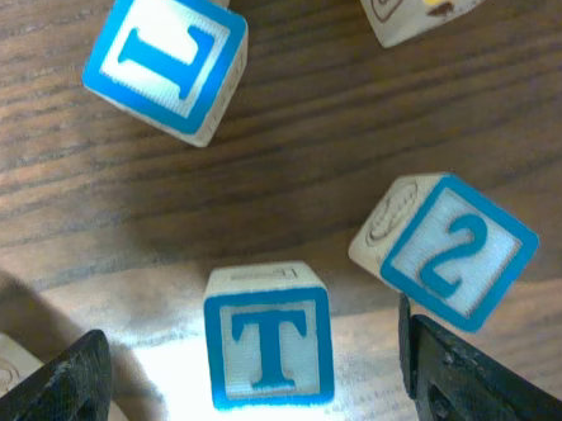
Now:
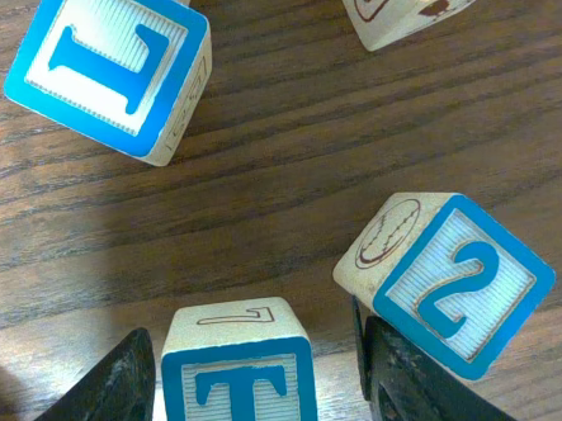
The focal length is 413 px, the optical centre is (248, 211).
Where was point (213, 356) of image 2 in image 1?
[246, 301]
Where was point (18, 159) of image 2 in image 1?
[82, 139]
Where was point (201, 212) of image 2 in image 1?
[234, 187]
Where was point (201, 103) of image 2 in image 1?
[237, 92]
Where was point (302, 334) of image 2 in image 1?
[321, 285]
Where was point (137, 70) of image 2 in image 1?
[189, 63]
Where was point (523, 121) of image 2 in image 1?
[525, 110]
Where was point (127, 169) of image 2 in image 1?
[172, 149]
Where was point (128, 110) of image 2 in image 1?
[181, 97]
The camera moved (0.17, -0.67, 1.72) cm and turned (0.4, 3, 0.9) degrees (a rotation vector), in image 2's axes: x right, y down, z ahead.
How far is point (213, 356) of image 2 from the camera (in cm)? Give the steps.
In image 1: (246, 301)
Lens distortion: small
With the camera's turn undone = (246, 301) rotated by (-0.4, -3, -0.9) degrees = (226, 304)
Parallax in y = 304 - 356 = -52 px
Pixels from centre = 304 - 211 = 93 px
Depth = (focal length * move down - pixels from centre * move ahead) / parallax = (413 * (-0.67) - 93 * 1.72) / (-52) = (-276.71 - 159.96) / (-52) = -436.67 / (-52) = 8.4 cm
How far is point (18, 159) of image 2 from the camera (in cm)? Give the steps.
In image 1: (82, 139)
Lens distortion: small
With the camera's turn undone = (82, 139) rotated by (-0.4, -3, -0.9) degrees = (55, 143)
Parallax in x = 55 - 18 = 37 px
Pixels from centre = 55 - 248 = -193 px
Depth = (focal length * move right - pixels from centre * move ahead) / parallax = (413 * 0.17 - (-193) * 1.72) / 37 = (70.21 - (-331.96)) / 37 = 402.17 / 37 = 10.9 cm
